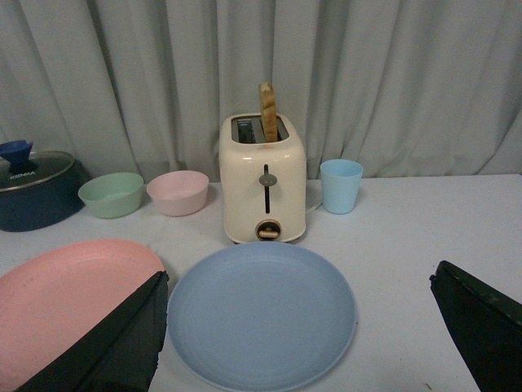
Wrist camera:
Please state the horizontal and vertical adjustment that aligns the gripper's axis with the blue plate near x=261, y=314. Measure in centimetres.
0.9 cm left; 25.7 cm down.

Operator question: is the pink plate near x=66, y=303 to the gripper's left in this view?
Yes.

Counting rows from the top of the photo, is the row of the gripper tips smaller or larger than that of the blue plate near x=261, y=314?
Smaller.

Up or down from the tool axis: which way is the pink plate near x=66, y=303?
Down.

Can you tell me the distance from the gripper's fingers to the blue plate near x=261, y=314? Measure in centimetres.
Approx. 32.8 cm.

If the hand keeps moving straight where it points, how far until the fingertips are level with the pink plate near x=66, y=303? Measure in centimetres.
Approx. 22.5 cm.

